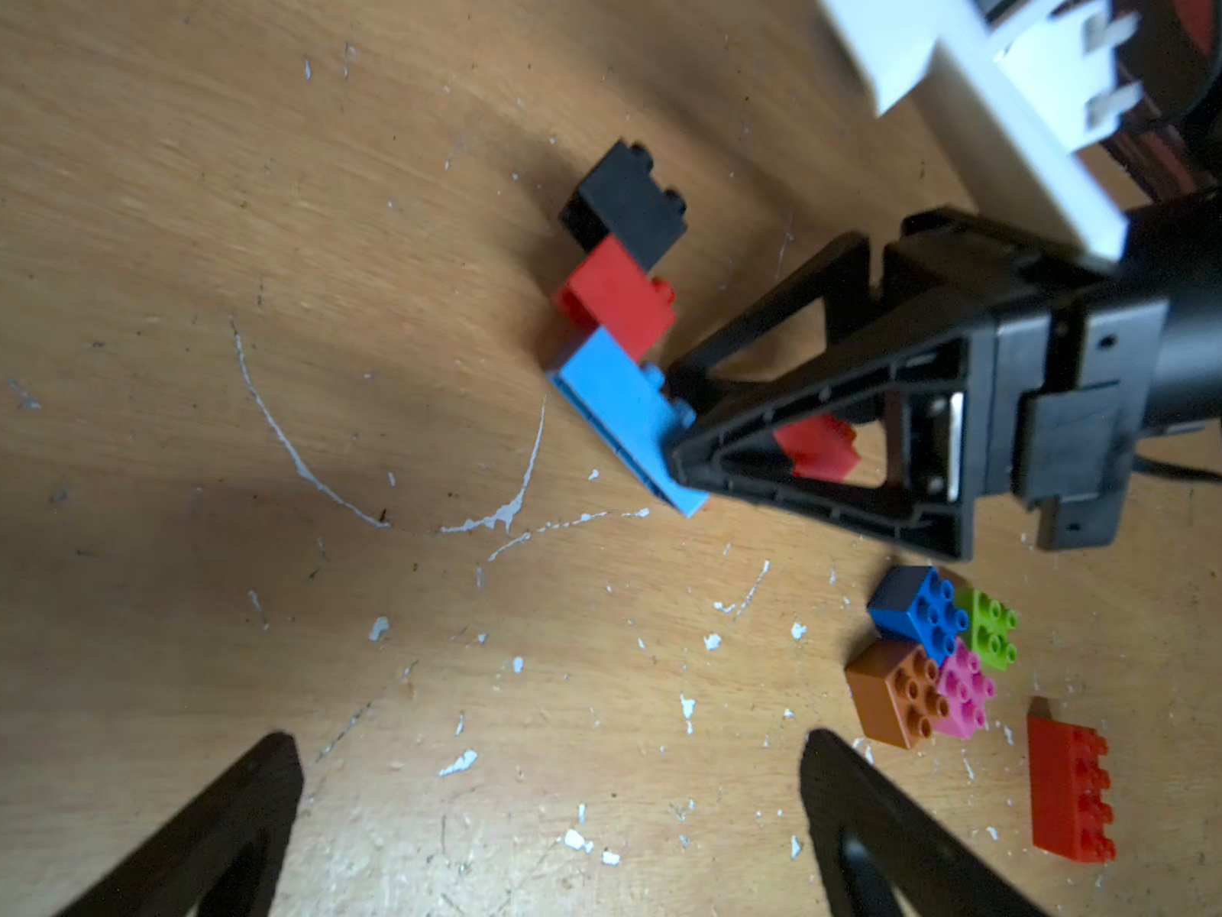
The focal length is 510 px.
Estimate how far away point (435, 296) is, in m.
0.175
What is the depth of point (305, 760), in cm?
13.9
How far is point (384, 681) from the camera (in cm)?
15.1
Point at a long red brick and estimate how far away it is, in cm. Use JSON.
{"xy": [1069, 793], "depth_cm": 27.3}
